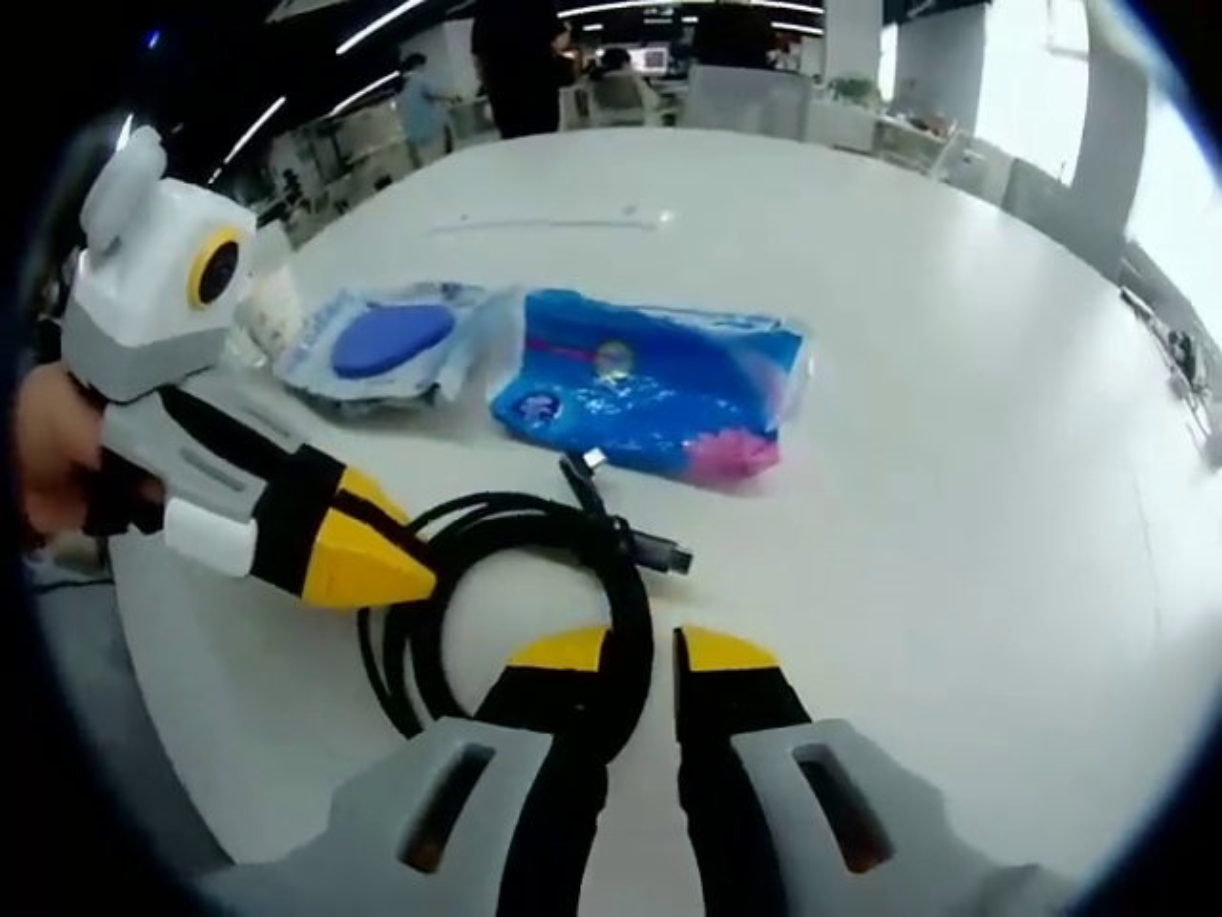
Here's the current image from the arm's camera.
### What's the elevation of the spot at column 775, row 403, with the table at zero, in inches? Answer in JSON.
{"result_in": 0.7}

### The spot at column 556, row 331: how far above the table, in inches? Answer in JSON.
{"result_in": 1.1}

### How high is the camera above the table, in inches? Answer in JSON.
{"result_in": 5.5}

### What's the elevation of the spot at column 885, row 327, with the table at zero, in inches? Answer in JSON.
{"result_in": 0.0}

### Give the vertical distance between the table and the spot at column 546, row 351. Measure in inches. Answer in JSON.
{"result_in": 0.8}

